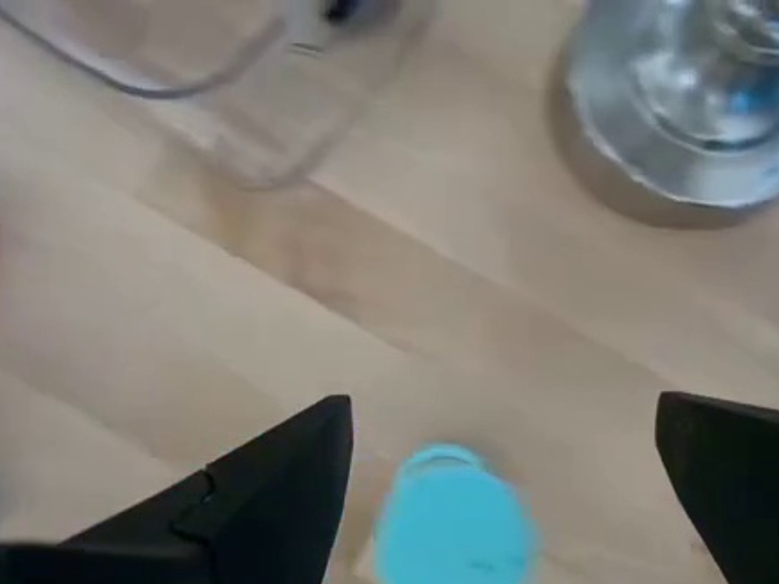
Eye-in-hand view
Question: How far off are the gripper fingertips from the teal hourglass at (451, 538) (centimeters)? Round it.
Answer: 6

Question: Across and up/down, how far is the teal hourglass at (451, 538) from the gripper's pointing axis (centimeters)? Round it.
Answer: 1 left, 5 down

